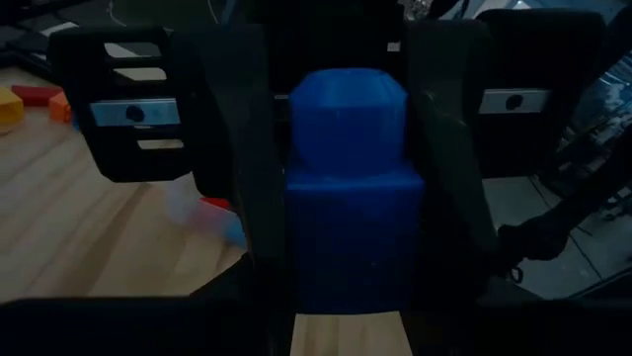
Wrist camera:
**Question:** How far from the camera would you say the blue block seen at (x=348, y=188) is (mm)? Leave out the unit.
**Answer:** 65

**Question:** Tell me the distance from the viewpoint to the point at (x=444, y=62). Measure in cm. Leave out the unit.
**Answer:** 9.2

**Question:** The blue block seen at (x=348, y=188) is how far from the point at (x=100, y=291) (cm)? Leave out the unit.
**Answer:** 37.4

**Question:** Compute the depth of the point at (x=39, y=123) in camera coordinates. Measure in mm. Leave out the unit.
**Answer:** 432

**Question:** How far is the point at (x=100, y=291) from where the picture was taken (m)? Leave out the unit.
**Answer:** 0.332

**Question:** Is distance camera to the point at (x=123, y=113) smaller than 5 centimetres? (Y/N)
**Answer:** N.

